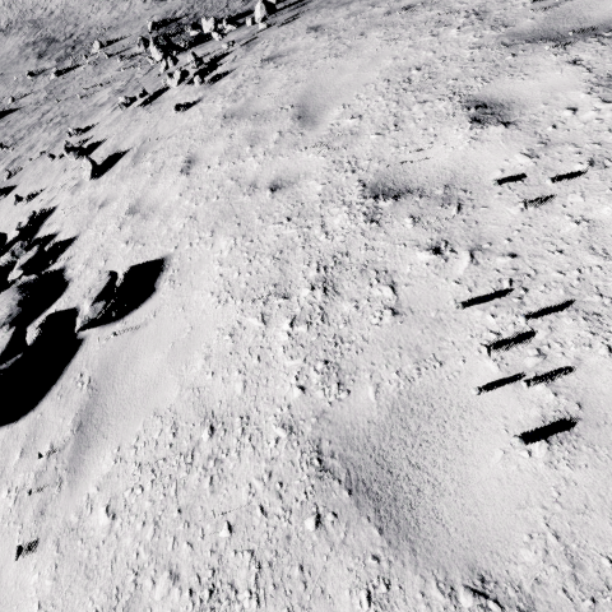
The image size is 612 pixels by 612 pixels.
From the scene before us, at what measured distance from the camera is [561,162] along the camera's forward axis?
2.61m

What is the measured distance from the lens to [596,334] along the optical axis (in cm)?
195

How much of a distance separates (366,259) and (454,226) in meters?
0.63

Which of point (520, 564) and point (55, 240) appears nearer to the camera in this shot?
point (520, 564)

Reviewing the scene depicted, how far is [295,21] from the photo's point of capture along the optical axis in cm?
912

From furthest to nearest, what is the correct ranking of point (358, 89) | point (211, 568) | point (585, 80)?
point (358, 89), point (585, 80), point (211, 568)

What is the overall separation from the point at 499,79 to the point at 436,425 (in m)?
3.13

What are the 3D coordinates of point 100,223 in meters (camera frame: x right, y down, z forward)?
(-3.33, -1.34, 6.38)

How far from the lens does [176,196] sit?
212 inches

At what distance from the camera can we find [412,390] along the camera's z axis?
224cm

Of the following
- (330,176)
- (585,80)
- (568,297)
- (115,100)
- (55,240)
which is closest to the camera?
(568,297)

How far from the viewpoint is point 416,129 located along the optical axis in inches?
141

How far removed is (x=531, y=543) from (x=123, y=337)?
141 inches

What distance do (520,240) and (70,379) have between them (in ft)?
13.4

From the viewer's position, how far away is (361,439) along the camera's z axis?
2.23m

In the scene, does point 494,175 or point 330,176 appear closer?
point 494,175

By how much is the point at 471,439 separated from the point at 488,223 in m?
1.37

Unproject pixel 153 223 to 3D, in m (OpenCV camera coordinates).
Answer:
(-2.02, -1.10, 5.24)

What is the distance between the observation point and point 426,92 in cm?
389

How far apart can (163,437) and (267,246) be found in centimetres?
178

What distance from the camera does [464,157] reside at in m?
3.07

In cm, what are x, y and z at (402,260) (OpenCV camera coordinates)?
(65, -32, 279)

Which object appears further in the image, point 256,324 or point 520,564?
point 256,324
